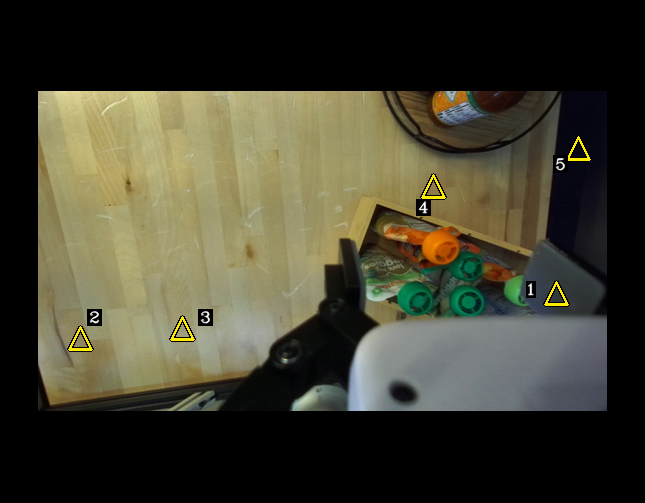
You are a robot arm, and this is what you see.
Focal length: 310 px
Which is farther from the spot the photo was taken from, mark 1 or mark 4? mark 4
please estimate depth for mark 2 17.0 inches
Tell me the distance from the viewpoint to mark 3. 17.6 inches
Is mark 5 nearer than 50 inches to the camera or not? yes
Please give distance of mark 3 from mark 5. 30.1 inches
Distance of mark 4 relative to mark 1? 13.4 inches
